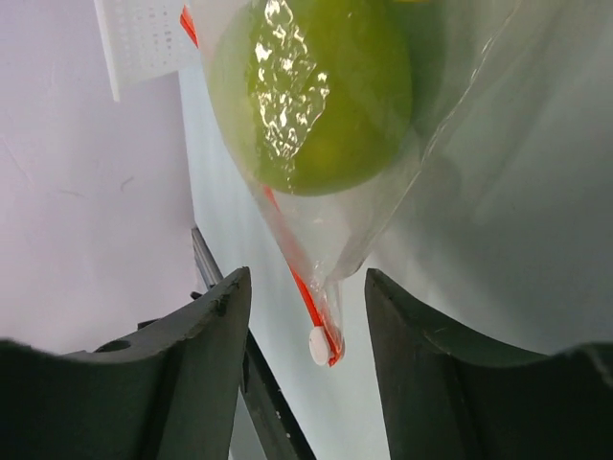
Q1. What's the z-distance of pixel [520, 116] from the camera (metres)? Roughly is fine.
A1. 0.11

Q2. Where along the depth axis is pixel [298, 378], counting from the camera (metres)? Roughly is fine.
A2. 0.33

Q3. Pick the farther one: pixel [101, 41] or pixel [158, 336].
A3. pixel [101, 41]

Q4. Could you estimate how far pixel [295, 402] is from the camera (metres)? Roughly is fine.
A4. 0.35

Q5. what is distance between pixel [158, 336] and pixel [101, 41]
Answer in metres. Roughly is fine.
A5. 0.68

